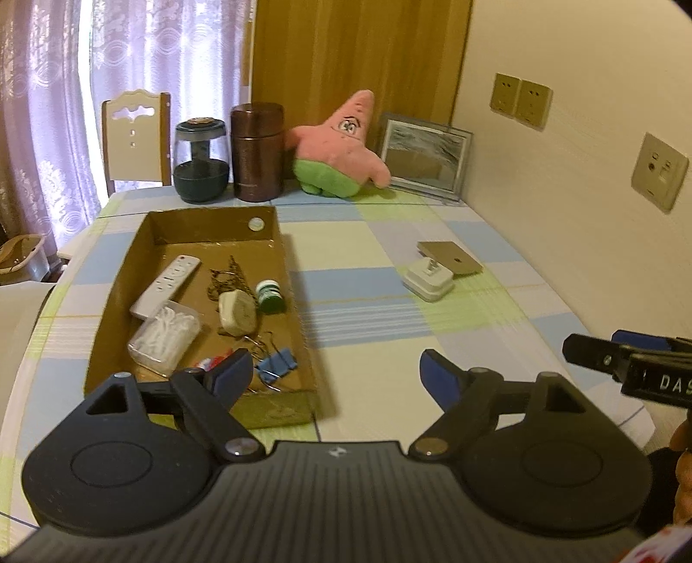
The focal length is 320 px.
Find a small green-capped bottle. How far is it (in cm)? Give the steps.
Location: (270, 297)
Edges: (264, 280), (275, 314)
Apparent span = √((275 − 264)² + (314 − 280)²) = 36 px
Actual span ≈ 4.5 cm
Depth = focal length × actual span / apparent span = 320 × 4.5 / 36 = 40.0 cm
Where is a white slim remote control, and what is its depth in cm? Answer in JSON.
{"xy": [167, 279], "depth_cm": 39.8}
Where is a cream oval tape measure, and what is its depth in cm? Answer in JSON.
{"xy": [237, 313], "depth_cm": 34.5}
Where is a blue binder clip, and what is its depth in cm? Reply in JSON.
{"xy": [277, 364], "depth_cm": 32.6}
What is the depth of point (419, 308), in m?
0.43
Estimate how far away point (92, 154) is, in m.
1.16
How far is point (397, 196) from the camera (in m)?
0.72
